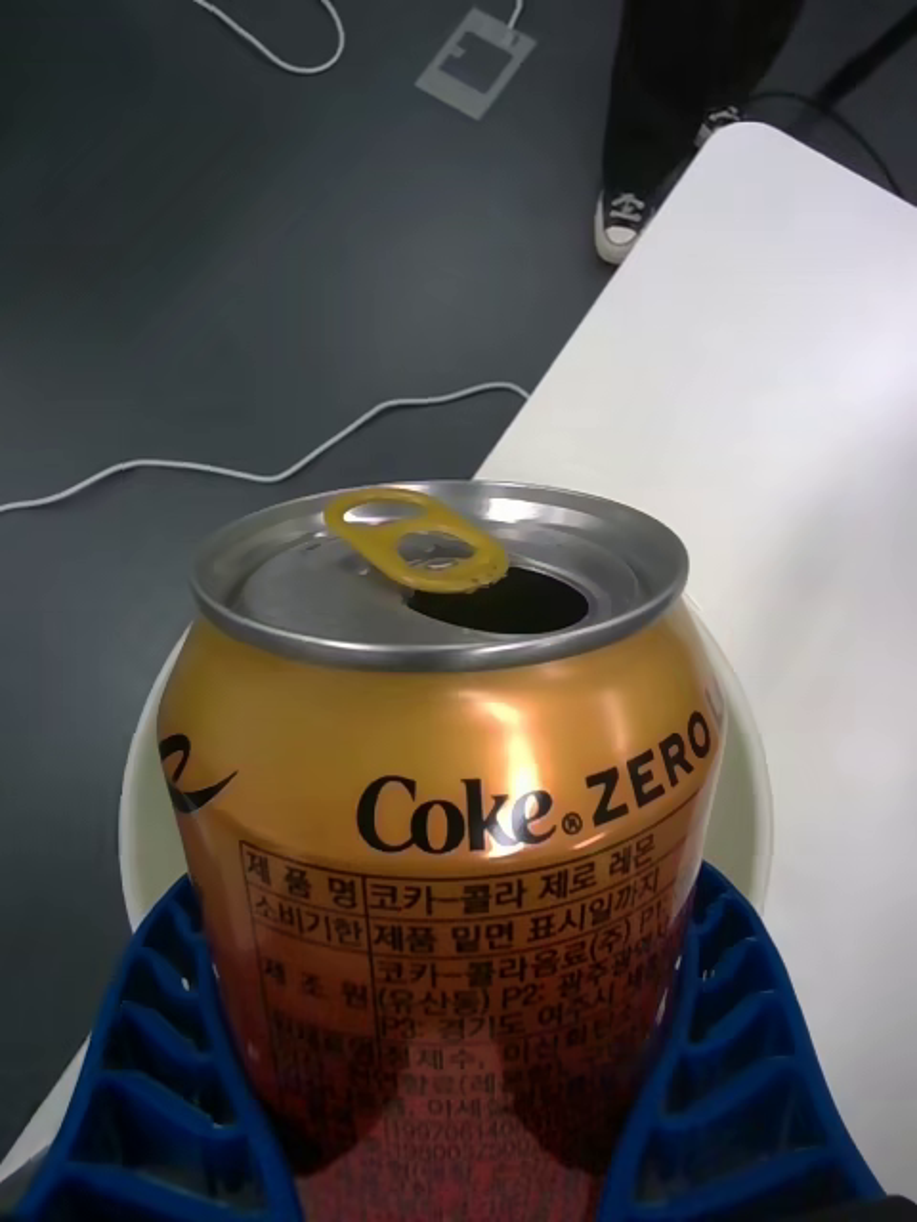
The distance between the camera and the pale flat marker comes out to 1.52 m.
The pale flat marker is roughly 0.16 m across.
